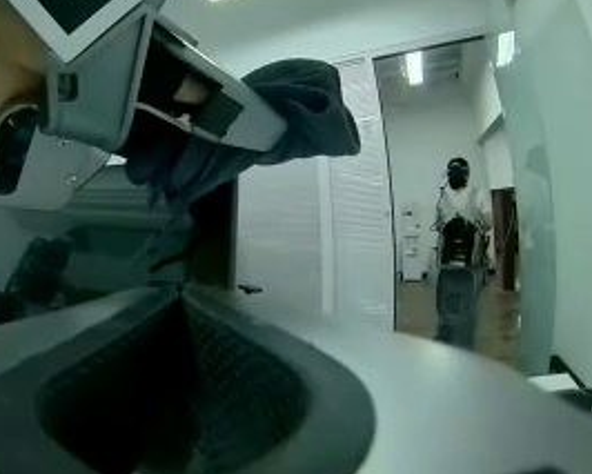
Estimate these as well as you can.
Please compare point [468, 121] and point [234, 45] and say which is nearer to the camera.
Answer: point [234, 45]
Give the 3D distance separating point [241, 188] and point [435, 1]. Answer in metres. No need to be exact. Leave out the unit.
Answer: 2.2
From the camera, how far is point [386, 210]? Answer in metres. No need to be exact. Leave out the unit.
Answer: 2.5
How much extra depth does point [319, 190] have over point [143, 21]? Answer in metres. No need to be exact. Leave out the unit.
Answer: 2.6
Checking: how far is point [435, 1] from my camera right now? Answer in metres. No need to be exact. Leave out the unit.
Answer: 2.2
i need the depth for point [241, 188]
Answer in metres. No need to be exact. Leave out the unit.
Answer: 2.9
